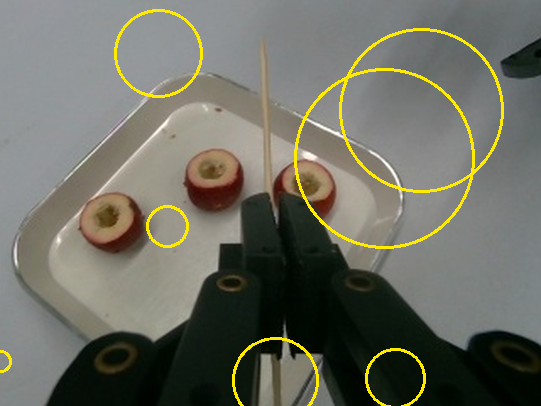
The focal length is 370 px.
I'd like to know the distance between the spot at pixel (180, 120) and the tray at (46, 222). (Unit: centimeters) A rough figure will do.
Roughly 9 centimetres
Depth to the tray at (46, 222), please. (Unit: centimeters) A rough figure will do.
Roughly 18 centimetres
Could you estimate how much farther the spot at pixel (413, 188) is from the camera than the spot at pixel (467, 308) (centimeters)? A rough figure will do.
Roughly 3 centimetres
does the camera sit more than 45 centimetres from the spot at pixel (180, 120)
No
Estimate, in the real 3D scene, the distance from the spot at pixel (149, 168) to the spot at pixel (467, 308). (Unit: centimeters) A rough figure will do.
Roughly 17 centimetres
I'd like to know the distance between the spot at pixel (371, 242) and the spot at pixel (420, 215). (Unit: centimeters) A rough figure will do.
Roughly 3 centimetres
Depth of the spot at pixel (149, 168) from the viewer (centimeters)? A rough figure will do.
Roughly 20 centimetres
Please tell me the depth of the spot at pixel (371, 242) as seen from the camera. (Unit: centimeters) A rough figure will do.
Roughly 18 centimetres
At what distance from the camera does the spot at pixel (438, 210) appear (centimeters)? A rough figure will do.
Roughly 20 centimetres
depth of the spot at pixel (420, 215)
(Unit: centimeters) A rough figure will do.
Roughly 20 centimetres
